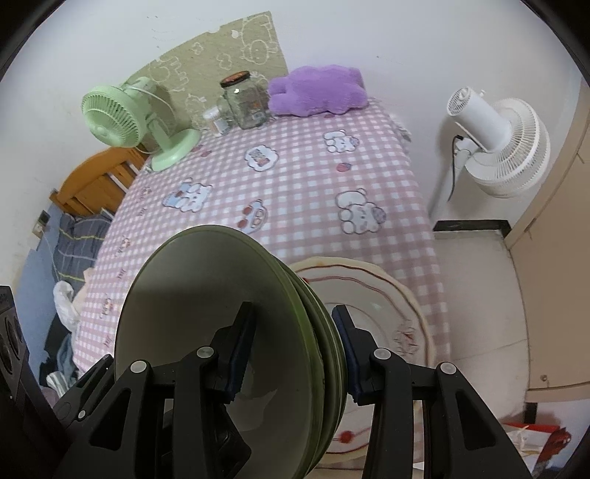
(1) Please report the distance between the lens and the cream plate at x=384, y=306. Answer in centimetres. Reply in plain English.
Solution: The depth of the cream plate at x=384, y=306 is 18.7cm.
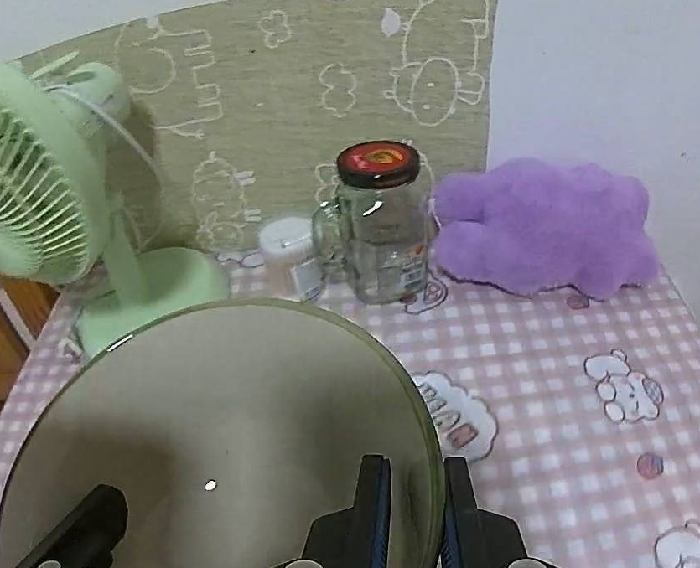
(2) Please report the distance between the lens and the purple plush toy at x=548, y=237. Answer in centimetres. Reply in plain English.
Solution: The depth of the purple plush toy at x=548, y=237 is 44.2cm.
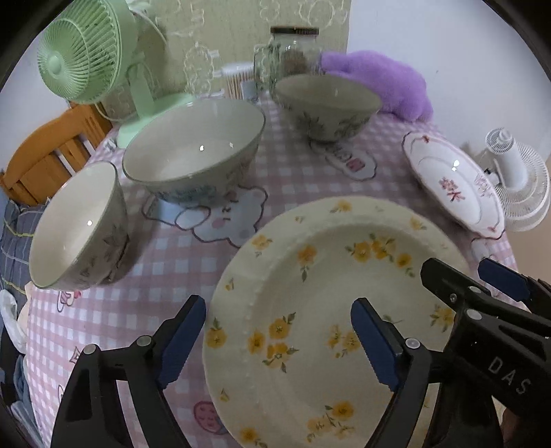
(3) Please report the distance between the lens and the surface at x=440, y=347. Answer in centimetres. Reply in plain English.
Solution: The depth of the surface at x=440, y=347 is 10.7cm.
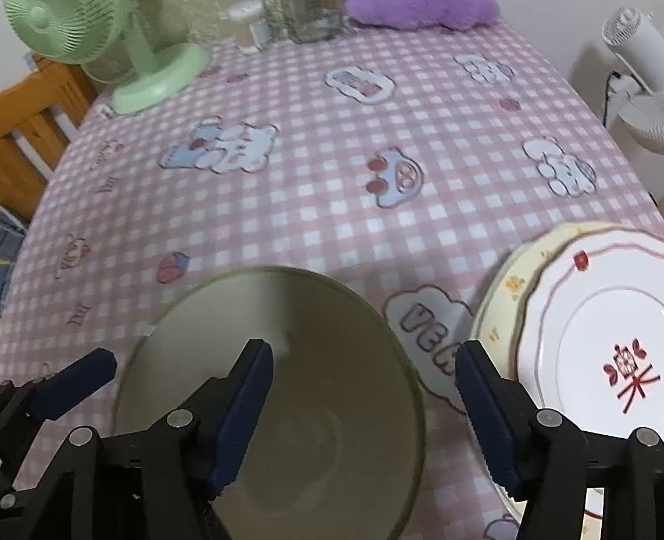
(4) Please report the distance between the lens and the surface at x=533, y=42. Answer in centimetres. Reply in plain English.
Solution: The depth of the surface at x=533, y=42 is 49.9cm.
